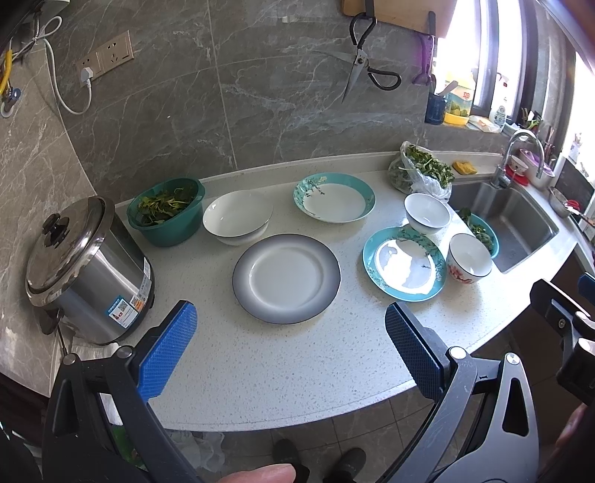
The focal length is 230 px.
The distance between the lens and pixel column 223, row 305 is 19 in.
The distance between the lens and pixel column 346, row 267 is 21 in.
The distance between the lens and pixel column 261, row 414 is 13 in.
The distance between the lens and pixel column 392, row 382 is 13 in.
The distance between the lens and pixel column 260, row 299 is 19 in.
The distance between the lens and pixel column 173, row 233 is 22 in.
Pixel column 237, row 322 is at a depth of 18 in.
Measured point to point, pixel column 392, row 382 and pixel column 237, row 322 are 13 in apart.
